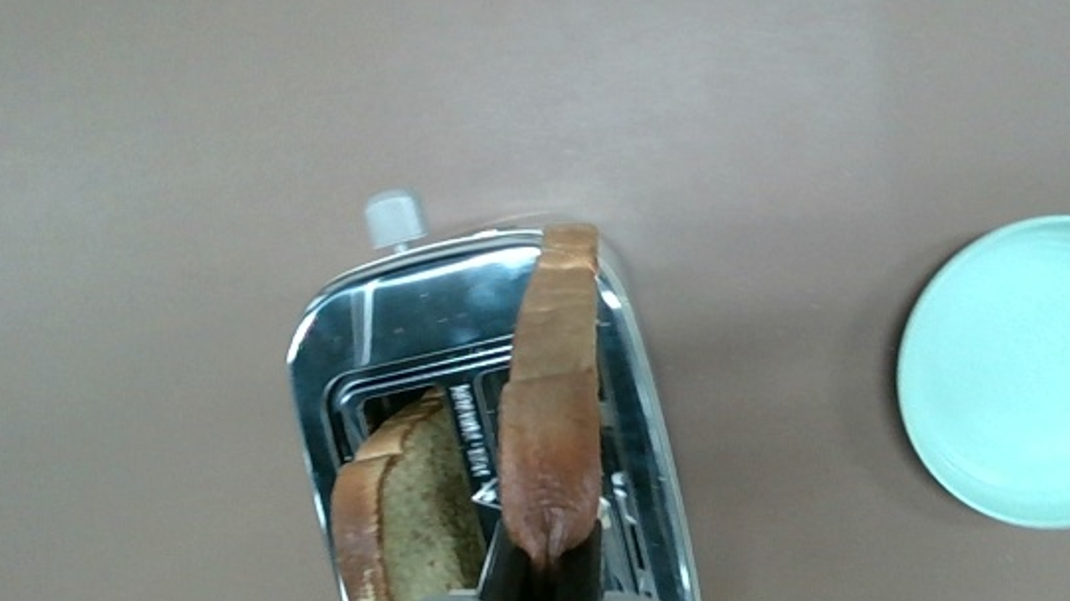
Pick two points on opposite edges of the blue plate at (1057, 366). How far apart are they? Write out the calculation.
Actual size: about 19.9 cm
Opposite edges: (1058, 218), (1058, 526)
Size in the image = 526 - 218 = 308 px
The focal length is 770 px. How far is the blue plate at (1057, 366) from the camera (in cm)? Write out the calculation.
Depth = focal length * actual size / size in the image = 770 * 19.9 / 308 = 49.7 cm
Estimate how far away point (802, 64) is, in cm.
48.3
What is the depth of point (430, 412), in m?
0.343
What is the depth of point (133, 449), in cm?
51.8
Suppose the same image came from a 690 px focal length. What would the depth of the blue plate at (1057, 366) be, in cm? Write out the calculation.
Depth = focal length * actual size / size in the image = 690 * 19.9 / 308 = 44.6 cm
